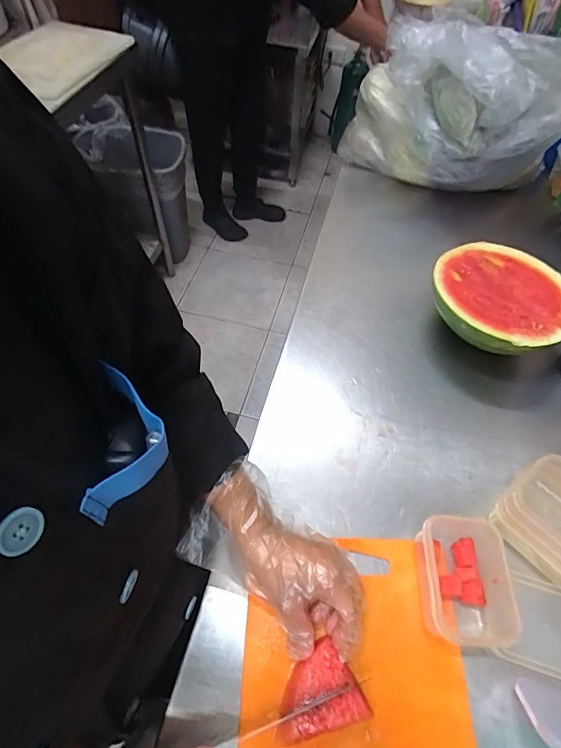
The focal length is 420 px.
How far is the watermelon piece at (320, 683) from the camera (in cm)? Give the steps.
Opposite edges: (278, 737), (369, 706)
Actual size: about 8.2 cm
Size in the image = sqrt((369 - 278)^2 + (737 - 706)^2) = 96 px
Depth = focal length * actual size / size in the image = 420 * 8.2 / 96 = 35.9 cm
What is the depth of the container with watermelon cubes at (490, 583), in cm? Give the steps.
Opposite edges: (467, 518), (467, 648)
Actual size: about 12.8 cm
Size in the image = 648 - 518 = 130 px
Depth = focal length * actual size / size in the image = 420 * 12.8 / 130 = 41.4 cm
